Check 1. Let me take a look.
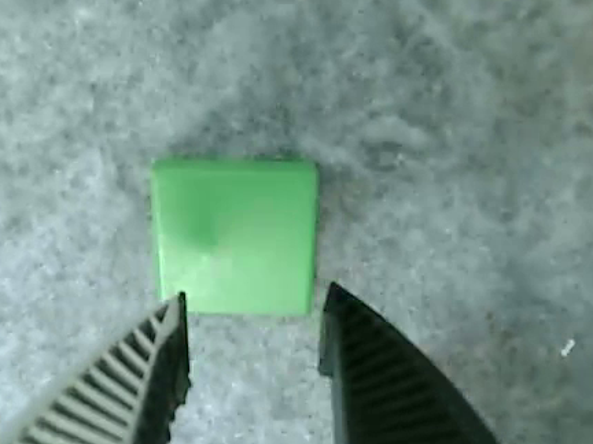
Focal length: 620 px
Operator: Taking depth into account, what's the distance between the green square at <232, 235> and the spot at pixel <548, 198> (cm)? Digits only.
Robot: 7
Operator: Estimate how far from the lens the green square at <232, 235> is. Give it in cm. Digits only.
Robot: 14
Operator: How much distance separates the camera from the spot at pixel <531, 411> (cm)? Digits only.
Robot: 17
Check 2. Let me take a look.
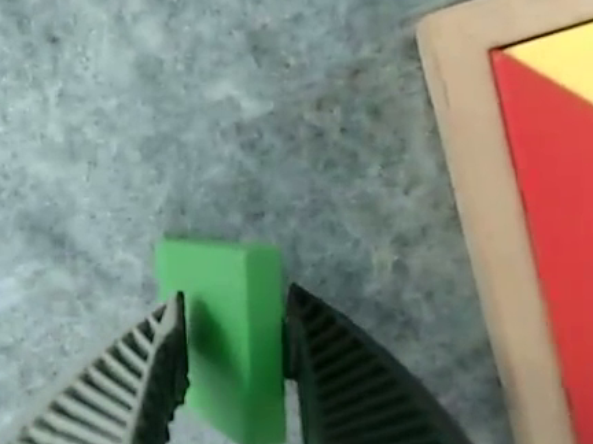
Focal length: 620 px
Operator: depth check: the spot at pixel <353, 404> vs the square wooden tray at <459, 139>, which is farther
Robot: square wooden tray at <459, 139>
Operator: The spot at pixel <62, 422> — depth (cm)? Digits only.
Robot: 9
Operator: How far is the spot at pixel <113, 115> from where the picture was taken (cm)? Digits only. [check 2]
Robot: 13
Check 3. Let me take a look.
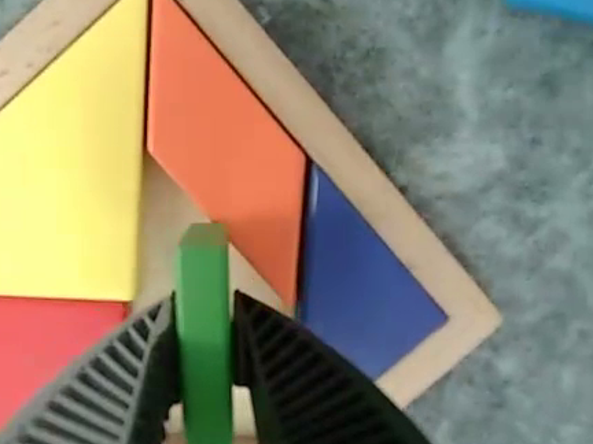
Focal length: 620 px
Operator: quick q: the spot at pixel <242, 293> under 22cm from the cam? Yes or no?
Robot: yes
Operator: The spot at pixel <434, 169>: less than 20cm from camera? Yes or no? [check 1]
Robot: yes
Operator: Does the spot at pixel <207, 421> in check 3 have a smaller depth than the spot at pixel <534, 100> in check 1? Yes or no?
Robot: yes
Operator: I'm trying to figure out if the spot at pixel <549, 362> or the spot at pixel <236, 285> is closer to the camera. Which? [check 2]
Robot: spot at pixel <236, 285>
